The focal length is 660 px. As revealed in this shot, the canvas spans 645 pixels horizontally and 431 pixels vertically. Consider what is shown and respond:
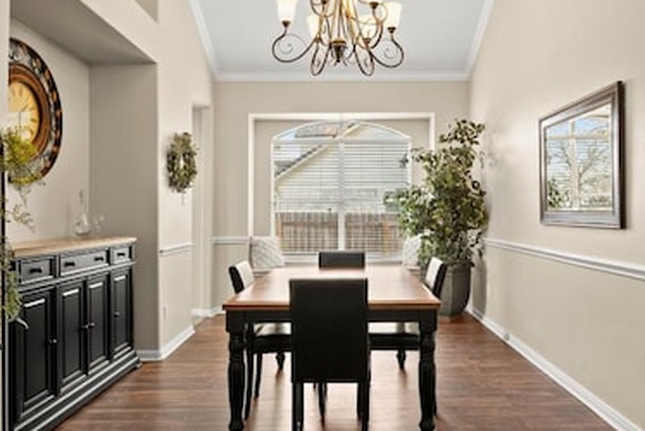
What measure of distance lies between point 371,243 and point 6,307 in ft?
19.6

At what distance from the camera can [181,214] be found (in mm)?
5547

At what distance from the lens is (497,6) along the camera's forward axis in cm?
574

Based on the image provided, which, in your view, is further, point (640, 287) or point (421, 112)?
point (421, 112)

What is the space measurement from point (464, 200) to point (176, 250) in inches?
108

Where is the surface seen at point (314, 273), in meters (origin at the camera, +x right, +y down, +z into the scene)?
(-0.05, 0.38, 4.38)

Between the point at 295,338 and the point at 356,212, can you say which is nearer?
the point at 295,338

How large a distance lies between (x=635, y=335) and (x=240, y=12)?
4.41 meters

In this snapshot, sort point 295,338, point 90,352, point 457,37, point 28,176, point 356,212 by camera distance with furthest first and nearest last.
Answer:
point 356,212 → point 457,37 → point 90,352 → point 295,338 → point 28,176

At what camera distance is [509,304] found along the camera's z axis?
5.40 metres

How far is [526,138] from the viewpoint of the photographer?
4936 mm

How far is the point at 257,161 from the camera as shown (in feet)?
25.2

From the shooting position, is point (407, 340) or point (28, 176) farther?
point (407, 340)

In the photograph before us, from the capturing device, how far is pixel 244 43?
6.52 m

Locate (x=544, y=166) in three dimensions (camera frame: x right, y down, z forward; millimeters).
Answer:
(1496, -333, 4452)

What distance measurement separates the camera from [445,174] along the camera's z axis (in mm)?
6390

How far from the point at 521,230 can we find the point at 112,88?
3229 millimetres

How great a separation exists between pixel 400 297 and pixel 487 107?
11.9ft

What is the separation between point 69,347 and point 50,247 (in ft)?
2.07

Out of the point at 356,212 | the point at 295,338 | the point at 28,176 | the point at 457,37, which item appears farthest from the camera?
the point at 356,212

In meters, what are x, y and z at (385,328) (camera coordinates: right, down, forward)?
(0.33, 0.59, 3.51)

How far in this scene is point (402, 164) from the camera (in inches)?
281

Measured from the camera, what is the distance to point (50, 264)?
11.3 ft
